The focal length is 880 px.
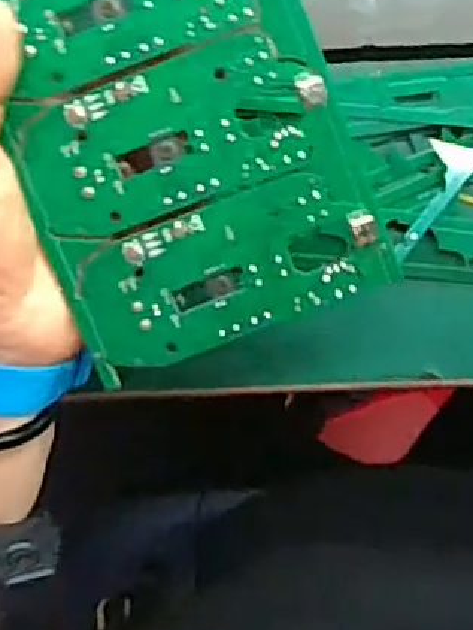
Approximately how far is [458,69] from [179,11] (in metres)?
0.127

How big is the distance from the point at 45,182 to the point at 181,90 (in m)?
0.054

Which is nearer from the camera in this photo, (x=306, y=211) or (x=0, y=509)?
(x=306, y=211)

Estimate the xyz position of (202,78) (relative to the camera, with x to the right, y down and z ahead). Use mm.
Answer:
(-11, -77, 288)

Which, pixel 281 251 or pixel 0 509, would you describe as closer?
pixel 281 251

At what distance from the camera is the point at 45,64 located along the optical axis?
0.289 metres

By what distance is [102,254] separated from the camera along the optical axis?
0.982 ft

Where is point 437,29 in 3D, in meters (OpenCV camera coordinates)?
(0.081, -0.116, 0.348)

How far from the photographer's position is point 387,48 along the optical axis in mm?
349

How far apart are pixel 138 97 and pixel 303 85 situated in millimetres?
54

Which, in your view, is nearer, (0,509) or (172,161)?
(172,161)

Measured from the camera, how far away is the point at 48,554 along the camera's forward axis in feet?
0.972

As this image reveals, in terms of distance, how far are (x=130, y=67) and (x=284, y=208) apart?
68 millimetres

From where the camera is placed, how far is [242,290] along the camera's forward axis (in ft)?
0.983

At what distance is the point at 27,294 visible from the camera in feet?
0.977

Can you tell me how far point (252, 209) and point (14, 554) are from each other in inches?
5.36

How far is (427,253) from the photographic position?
1.149 ft

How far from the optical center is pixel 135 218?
0.297 m

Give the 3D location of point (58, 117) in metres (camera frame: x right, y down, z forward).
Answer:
(-0.058, -0.065, 0.292)

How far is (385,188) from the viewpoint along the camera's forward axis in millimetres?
351
